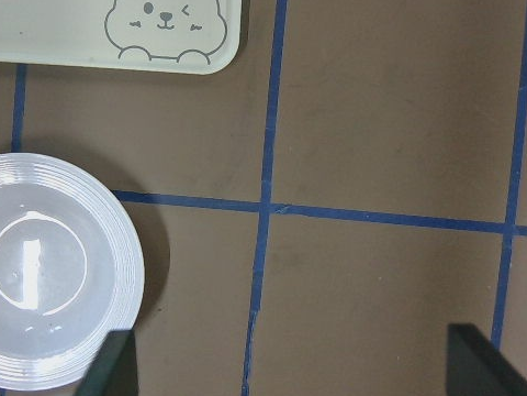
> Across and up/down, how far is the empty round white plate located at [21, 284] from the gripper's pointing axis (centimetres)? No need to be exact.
The in-plane displacement from the gripper axis to the empty round white plate located at [21, 284] amounts to 24 centimeters to the left and 11 centimeters down.
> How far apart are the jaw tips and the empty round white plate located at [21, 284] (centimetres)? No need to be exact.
The gap between the jaw tips and the empty round white plate located at [21, 284] is about 42 centimeters.
